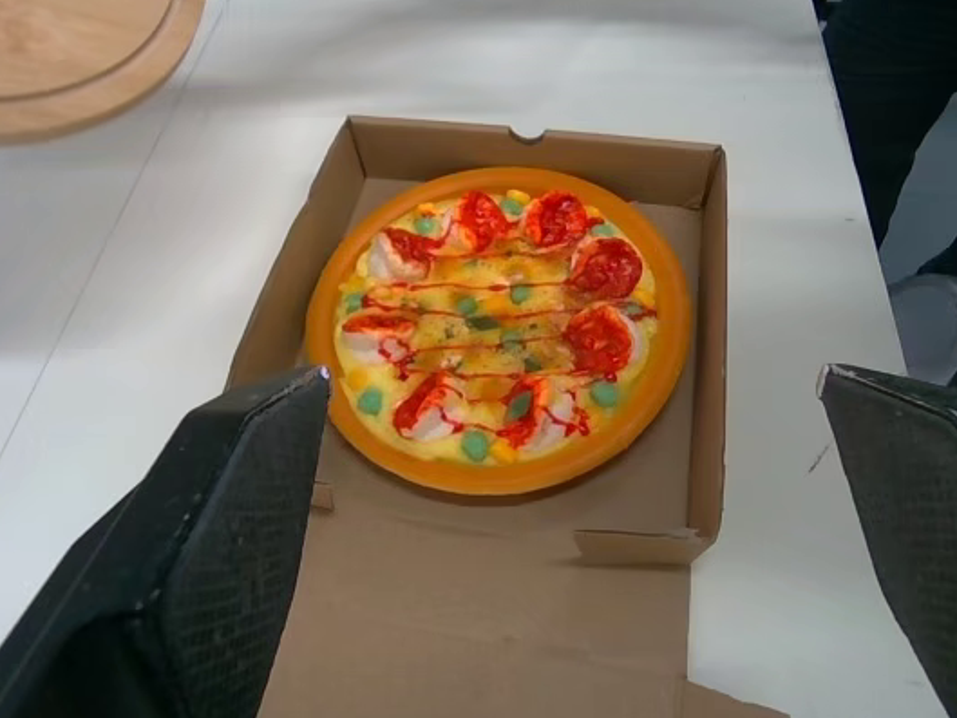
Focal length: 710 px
How far back from the lens is the pizza? Answer in mm.
=> around 302 millimeters
Looking at the picture, what's the actual width of the pizza? Answer in mm.
=> around 163 millimeters
